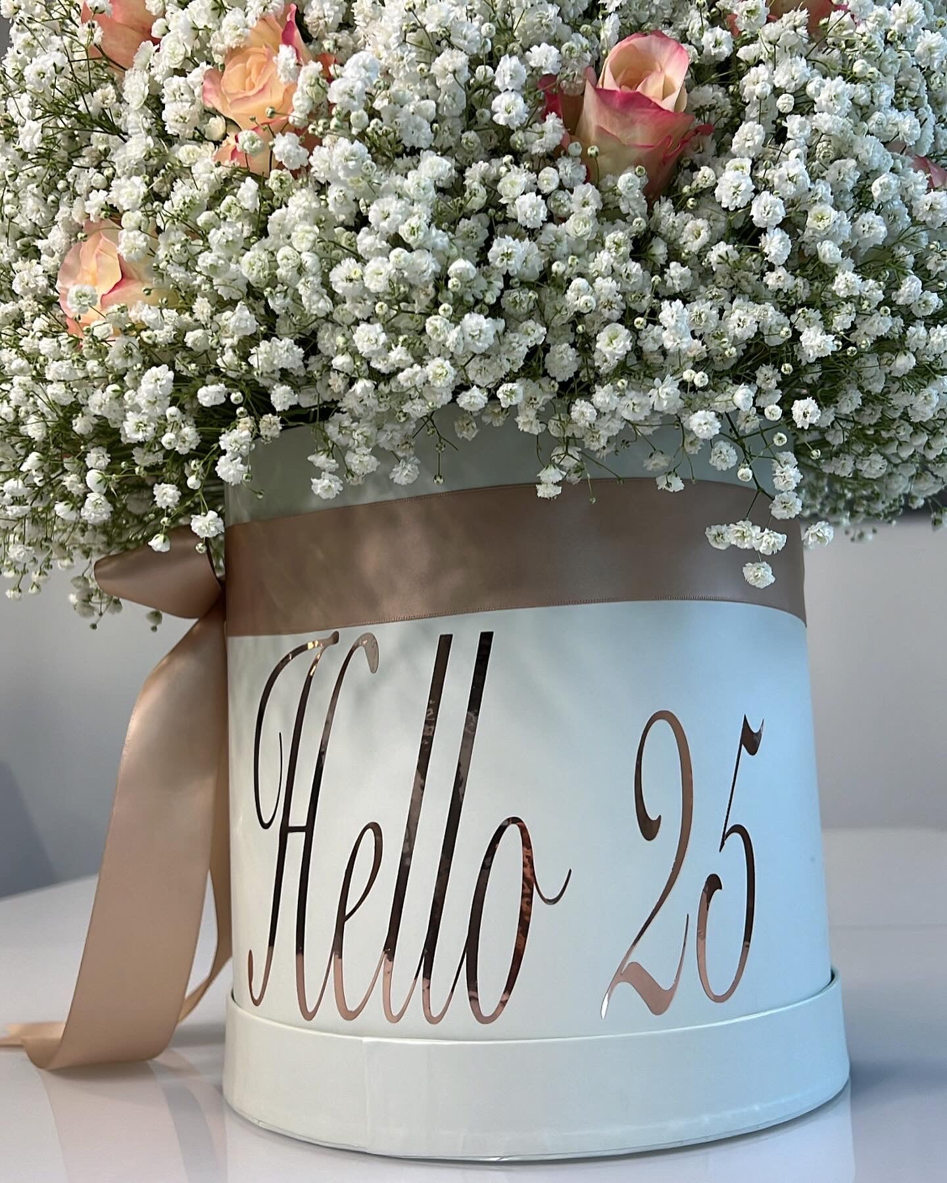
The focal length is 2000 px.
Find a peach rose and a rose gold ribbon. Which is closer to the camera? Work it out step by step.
Peach rose: at (638, 110), depth ≈ 60.9 cm
Rose gold ribbon: at (497, 555), depth ≈ 67.4 cm
Compare the depths: 60.9 < 67.4
Closer to the camera: peach rose
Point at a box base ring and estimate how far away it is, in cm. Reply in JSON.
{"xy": [536, 1084], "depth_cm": 66.6}
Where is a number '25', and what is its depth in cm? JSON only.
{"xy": [710, 884], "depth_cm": 68.3}
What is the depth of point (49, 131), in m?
0.684
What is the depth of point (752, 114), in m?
0.625
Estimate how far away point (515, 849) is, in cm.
67.1
